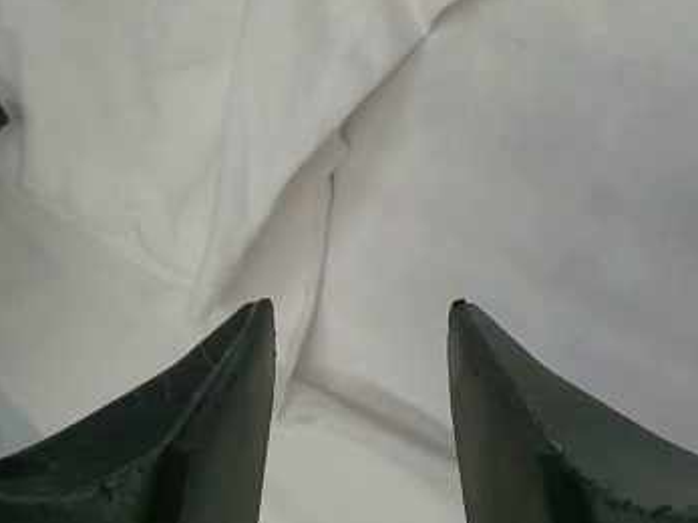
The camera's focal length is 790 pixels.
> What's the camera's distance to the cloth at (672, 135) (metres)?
Roughly 0.205m from the viewpoint.
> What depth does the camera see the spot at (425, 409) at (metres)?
0.256m, roughly.
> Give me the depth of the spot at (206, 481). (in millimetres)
Close to 88mm.
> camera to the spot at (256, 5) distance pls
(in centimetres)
Depth: 25.3cm.
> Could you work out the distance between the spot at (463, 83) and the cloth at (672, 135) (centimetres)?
Looks like 6.3cm.
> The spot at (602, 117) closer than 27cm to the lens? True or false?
True.
